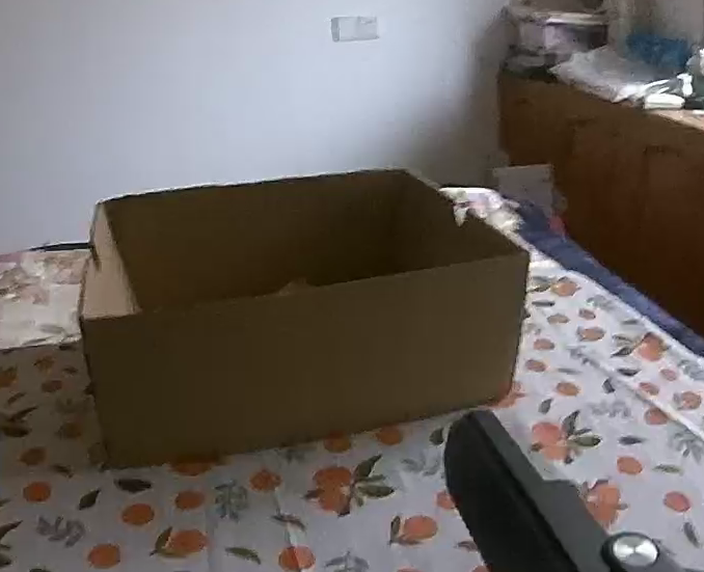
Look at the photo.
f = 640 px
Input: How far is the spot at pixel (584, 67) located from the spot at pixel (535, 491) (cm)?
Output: About 216.3 cm.
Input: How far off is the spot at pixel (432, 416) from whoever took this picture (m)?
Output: About 0.477 m.
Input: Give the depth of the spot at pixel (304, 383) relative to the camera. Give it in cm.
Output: About 42.1 cm.
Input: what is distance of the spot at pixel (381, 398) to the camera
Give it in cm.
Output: About 45.0 cm.
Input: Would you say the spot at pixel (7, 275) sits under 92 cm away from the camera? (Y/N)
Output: N.
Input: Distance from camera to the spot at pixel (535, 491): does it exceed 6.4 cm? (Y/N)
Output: Y.
